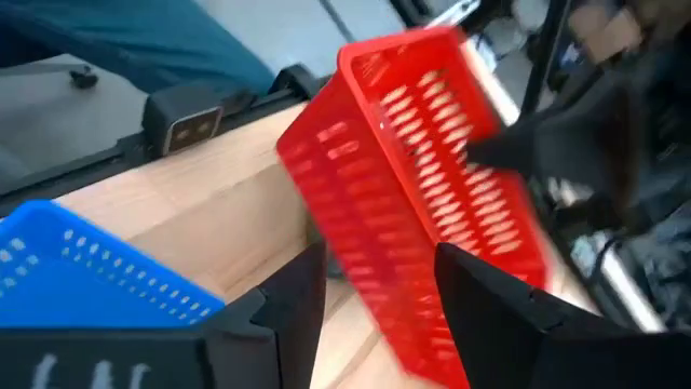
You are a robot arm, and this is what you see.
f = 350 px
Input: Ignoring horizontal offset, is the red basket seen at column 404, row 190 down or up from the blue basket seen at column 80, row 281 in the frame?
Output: up
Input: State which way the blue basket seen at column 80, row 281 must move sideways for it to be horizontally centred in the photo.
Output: right
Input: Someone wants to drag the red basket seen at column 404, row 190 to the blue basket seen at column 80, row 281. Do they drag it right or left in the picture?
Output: left
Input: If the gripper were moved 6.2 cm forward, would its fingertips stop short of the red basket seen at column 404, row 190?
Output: no
